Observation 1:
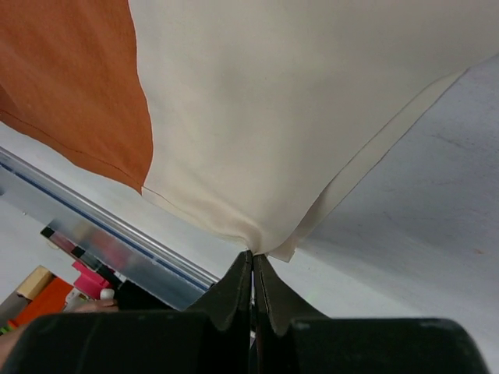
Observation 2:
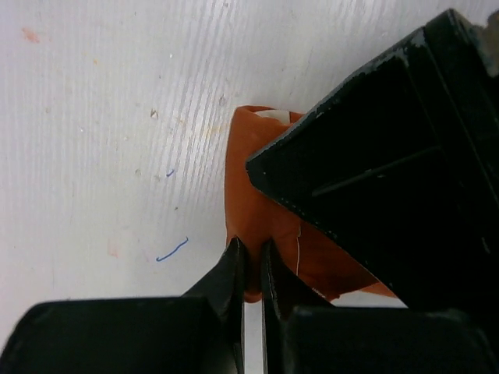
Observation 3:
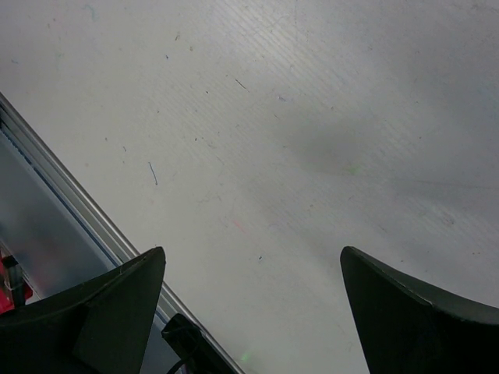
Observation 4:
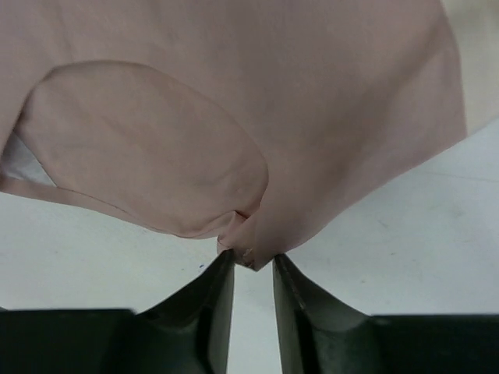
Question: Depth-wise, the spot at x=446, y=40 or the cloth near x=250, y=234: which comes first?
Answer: The spot at x=446, y=40.

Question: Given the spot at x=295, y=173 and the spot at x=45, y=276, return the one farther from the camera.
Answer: The spot at x=45, y=276.

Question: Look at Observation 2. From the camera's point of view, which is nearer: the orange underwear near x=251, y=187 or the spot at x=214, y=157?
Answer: The orange underwear near x=251, y=187.

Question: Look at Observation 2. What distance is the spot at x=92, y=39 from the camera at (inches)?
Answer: About 5.9 inches.

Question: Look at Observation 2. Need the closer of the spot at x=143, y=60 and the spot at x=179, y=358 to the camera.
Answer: The spot at x=179, y=358.

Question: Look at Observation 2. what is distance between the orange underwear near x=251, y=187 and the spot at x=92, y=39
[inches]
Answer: About 4.3 inches.

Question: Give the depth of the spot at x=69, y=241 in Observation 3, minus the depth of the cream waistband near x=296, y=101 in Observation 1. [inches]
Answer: 17.3 inches.

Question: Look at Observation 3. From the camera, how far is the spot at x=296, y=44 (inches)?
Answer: About 6.9 inches.

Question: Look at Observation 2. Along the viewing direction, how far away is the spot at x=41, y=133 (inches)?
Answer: About 6.4 inches.

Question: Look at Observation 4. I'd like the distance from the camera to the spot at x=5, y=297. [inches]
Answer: About 9.4 inches.

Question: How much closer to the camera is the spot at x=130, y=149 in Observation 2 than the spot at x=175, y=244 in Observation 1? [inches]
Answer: 5.5 inches.

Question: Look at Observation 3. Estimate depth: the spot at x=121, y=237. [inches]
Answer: About 16.1 inches.

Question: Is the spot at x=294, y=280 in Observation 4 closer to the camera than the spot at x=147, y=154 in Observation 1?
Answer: Yep.

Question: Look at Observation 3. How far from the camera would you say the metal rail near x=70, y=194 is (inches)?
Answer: About 17.4 inches.

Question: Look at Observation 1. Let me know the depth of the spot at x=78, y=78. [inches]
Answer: About 5.3 inches.

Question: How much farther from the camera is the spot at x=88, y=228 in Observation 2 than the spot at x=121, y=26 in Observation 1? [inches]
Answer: 3.2 inches.

